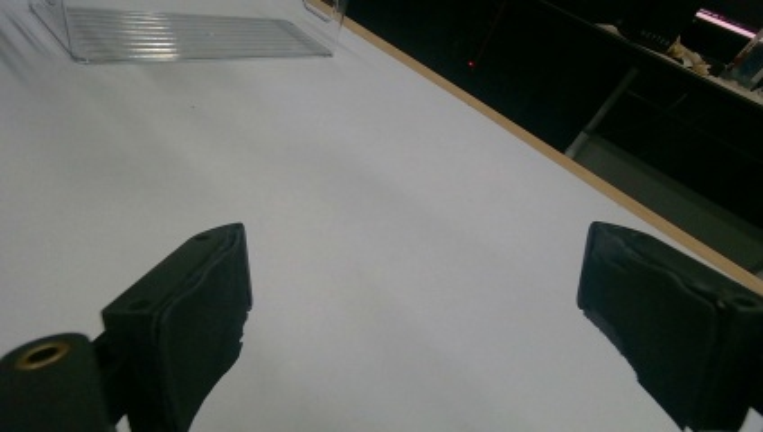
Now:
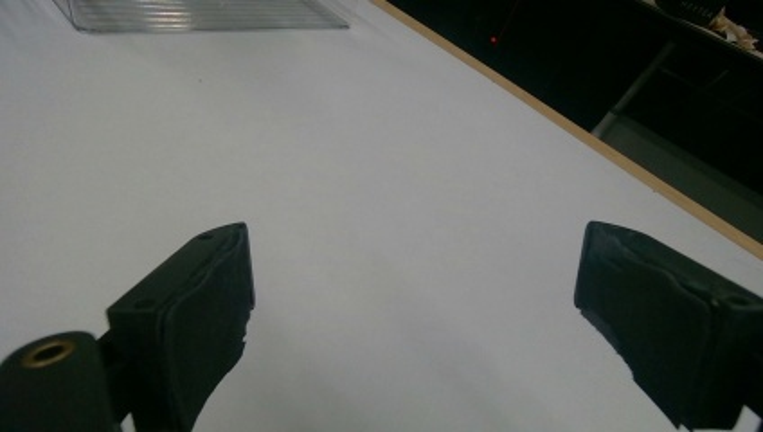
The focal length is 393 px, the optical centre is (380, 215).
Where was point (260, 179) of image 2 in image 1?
[252, 198]
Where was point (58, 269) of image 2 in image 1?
[64, 284]
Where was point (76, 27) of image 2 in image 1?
[74, 58]
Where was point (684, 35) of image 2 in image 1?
[645, 61]
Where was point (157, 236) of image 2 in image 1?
[157, 253]
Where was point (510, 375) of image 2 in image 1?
[489, 375]
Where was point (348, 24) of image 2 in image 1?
[331, 52]
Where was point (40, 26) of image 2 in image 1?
[39, 57]
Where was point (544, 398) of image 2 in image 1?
[521, 396]
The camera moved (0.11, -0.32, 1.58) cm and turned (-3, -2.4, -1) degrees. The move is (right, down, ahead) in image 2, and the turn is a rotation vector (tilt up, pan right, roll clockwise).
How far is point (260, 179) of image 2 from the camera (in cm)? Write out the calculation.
Match in image 1: (252, 198)
Lens distortion: small
Without the rotation = (252, 198) rotated by (3, 2.4, 1) degrees = (270, 176)
Shift in x = 270 - 260 = 10 px
Pixels from centre = 270 - 380 = -110 px
Depth = (focal length · move right - pixels from centre · move ahead) / shift = (393 · 0.11 - (-110) · 1.58) / 10 = (43.23 - (-173.8)) / 10 = 217.03 / 10 = 21.7 cm
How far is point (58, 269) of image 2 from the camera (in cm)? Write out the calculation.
Match in image 1: (64, 284)
Lens distortion: small
Without the rotation = (64, 284) rotated by (3, 2.4, 1) degrees = (91, 256)
Shift in x = 91 - 58 = 33 px
Pixels from centre = 91 - 380 = -289 px
Depth = (focal length · move right - pixels from centre · move ahead) / shift = (393 · 0.11 - (-289) · 1.58) / 33 = (43.23 - (-456.62)) / 33 = 499.85 / 33 = 15.1 cm
